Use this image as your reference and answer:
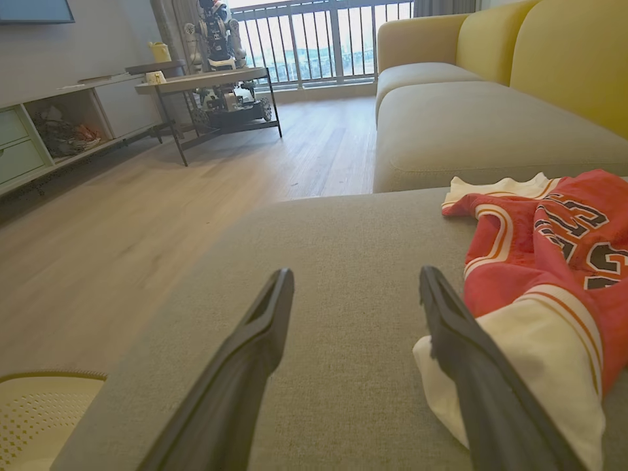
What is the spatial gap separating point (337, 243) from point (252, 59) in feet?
13.35

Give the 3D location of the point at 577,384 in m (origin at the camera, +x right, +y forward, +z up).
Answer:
(0.115, 0.121, -0.065)

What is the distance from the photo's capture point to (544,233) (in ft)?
0.80

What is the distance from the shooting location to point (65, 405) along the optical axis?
0.59m

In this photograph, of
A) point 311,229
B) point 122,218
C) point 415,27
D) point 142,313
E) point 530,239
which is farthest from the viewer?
point 415,27

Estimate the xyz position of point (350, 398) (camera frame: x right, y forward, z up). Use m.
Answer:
(0.024, 0.205, -0.108)

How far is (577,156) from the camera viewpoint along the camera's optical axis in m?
0.57

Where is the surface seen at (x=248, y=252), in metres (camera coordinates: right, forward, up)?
(-0.076, 0.391, -0.021)

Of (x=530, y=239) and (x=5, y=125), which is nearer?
(x=530, y=239)

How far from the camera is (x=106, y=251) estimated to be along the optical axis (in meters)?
1.29

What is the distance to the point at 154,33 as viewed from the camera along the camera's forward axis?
3.12 meters

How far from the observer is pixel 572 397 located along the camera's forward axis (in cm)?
11.9

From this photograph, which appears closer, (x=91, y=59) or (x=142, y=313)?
(x=142, y=313)

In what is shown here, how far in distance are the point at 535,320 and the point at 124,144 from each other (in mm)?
3203

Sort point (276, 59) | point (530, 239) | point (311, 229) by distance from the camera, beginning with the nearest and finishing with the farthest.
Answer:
1. point (530, 239)
2. point (311, 229)
3. point (276, 59)

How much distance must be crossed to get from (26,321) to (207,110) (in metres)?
2.24

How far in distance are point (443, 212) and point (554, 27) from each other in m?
1.14

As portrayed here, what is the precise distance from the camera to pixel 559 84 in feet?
3.14

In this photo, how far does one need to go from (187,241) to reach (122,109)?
1.60 metres

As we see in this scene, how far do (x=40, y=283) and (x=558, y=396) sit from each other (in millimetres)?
1476

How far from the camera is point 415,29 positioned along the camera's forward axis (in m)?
2.40

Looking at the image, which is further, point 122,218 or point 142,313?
point 122,218

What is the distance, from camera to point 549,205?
27.3cm
